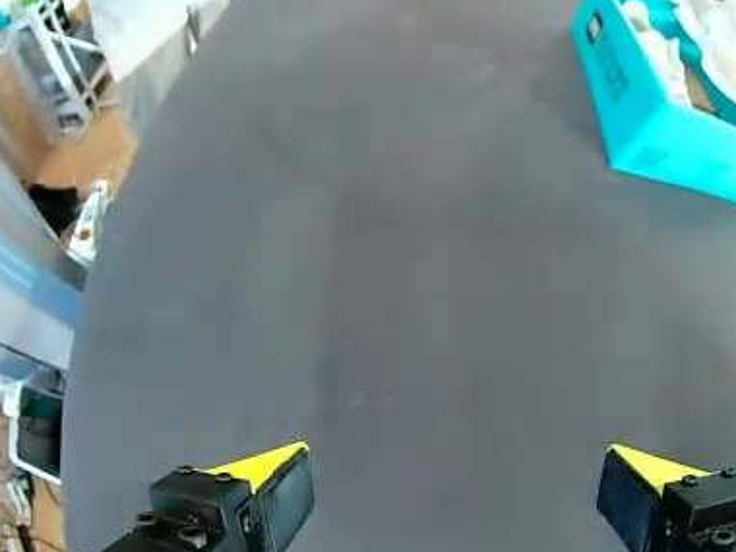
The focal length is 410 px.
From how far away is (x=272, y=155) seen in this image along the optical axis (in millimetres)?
469

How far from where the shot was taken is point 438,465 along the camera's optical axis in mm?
329

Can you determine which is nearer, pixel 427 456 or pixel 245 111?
pixel 427 456

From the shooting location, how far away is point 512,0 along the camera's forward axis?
62.7cm

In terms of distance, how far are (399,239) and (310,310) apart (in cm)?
11.6

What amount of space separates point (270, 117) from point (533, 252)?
36.8cm

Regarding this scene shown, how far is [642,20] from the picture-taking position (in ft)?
1.493

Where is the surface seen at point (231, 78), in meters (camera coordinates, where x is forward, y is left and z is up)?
(0.536, 0.216, 0.290)

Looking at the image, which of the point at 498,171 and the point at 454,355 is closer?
the point at 454,355

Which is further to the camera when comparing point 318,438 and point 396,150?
point 396,150

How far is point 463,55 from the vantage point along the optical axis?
1.781ft

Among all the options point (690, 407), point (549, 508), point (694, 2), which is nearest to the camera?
point (549, 508)

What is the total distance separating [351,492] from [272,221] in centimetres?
28.2

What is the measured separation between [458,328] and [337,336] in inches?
4.49

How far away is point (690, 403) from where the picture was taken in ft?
1.079

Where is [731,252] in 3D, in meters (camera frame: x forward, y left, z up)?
(0.402, -0.499, 0.044)

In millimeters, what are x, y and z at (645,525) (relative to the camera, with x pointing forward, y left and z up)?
(66, -63, -60)

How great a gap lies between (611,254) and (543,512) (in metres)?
0.293

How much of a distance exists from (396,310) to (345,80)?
1.102 ft

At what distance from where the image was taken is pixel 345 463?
0.333m

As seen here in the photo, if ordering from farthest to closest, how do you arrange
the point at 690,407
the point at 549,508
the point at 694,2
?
the point at 694,2 → the point at 690,407 → the point at 549,508

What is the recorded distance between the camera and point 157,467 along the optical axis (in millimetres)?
334

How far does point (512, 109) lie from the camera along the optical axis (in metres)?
0.494
